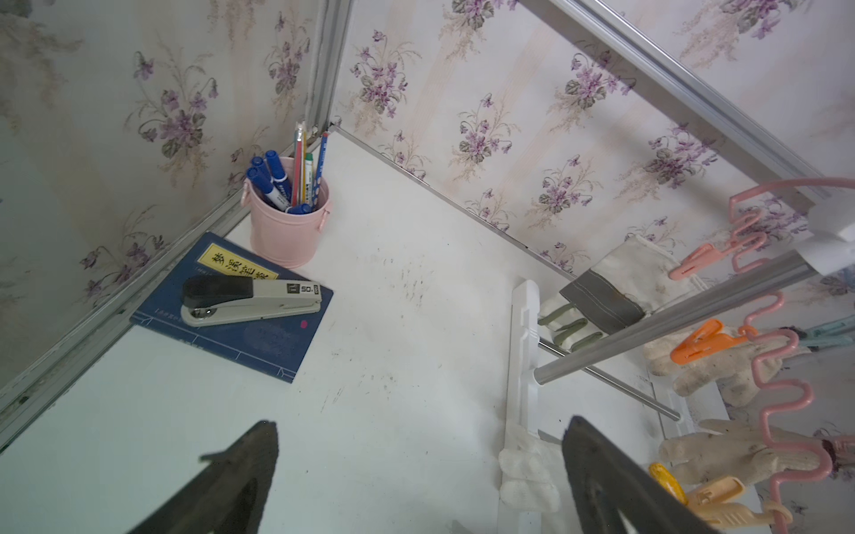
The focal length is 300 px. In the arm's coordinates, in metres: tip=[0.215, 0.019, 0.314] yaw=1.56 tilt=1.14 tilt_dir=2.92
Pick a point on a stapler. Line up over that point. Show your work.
Stapler: pixel (221, 299)
Where the gripper would land: (304, 477)
Offset right in the image ≈ -0.126 m
Offset up in the image ≈ 0.147 m
Image right, in the arm's axes = (cos(yaw), sin(yaw)) = (cos(1.56), sin(1.56)) = (0.011, 1.000)
Image up, in the arm's axes = (-sin(yaw), cos(yaw)) = (-1.000, 0.011)
Move = offset right * image right + offset up * image up = -0.126 * (0.011, 1.000) + 0.147 * (-1.000, 0.011) = (-0.148, -0.124) m
Goal = tip + move = (0.215, 0.019) + (-0.148, -0.124) = (0.067, -0.105) m
Distance to move = sqrt((-0.148)^2 + (-0.124)^2) = 0.193 m
Lined up to begin with (within 0.02 m)? 0.193 >= 0.02, so no
